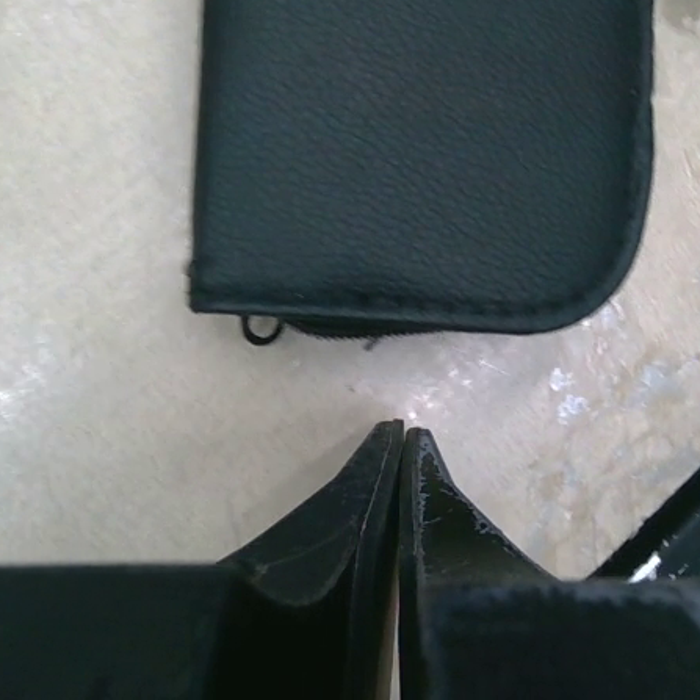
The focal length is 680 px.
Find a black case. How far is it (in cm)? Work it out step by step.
Position in the image: (422, 182)
Edges: (198, 142), (650, 142)
Span in the image = 650 - 198 = 452 px
True span ~ 9.3 cm
Distance from the camera = focal length * true span / span in the image = 680 * 9.3 / 452 = 14.0 cm
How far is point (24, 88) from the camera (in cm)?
13.1
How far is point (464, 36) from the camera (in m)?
0.13
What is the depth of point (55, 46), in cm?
13.3
